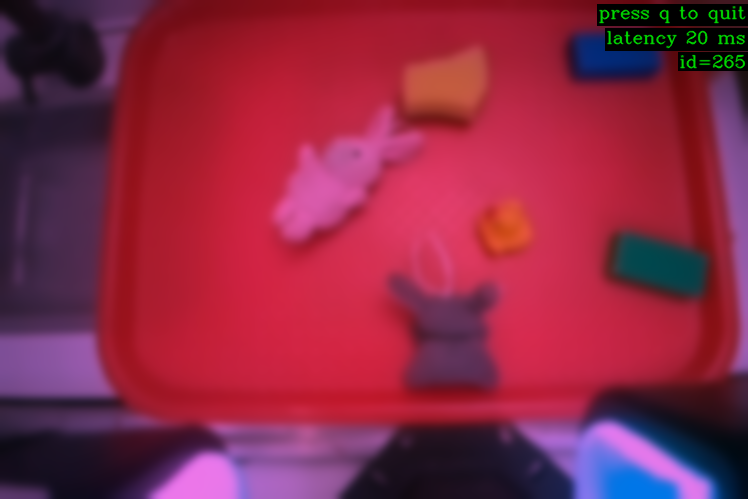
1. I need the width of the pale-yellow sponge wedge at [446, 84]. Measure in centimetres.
3.7
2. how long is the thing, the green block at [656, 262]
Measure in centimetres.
6.4
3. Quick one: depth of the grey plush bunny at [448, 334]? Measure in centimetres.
25.9
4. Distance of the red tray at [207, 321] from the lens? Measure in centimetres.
29.5
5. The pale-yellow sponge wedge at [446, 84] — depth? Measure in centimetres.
28.1
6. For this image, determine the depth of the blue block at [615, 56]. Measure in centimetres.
30.0
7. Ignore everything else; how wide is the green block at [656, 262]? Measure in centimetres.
3.2
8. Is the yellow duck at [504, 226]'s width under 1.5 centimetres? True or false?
False
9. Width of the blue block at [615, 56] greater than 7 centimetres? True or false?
False
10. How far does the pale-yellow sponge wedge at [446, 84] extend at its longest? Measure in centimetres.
5.3
